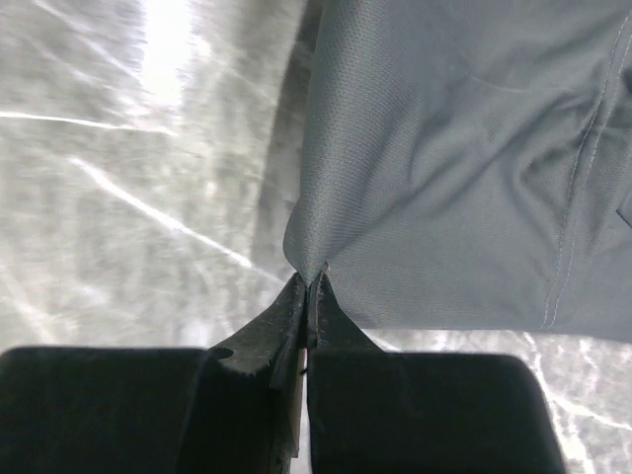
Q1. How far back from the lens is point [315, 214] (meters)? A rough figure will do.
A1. That's 0.15 m.

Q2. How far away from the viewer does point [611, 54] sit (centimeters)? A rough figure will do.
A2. Roughly 20 cm from the viewpoint.

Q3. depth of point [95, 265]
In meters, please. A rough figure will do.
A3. 0.19 m.

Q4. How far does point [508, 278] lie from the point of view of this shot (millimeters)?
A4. Its depth is about 222 mm.

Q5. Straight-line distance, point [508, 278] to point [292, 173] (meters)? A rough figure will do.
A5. ~0.14 m

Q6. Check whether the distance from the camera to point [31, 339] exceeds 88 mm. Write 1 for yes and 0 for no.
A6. 1

